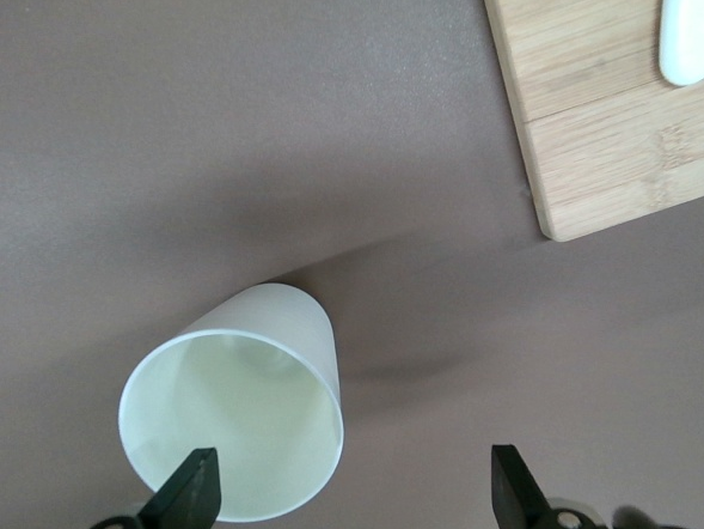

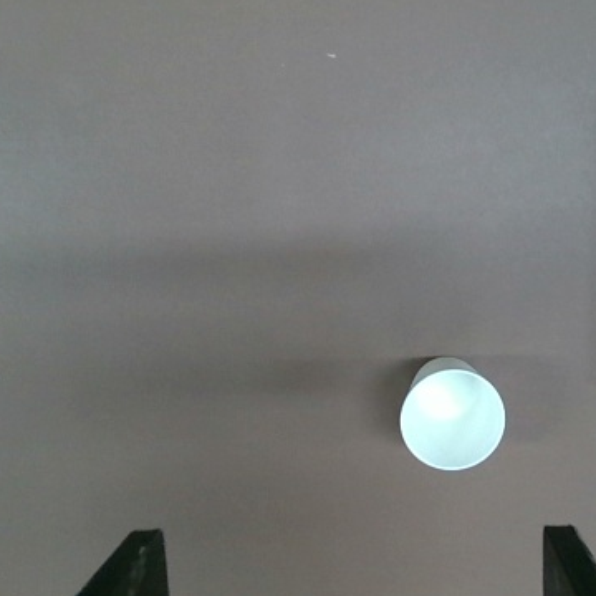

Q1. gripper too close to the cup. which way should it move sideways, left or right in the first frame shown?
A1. right

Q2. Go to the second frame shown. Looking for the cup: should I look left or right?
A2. right

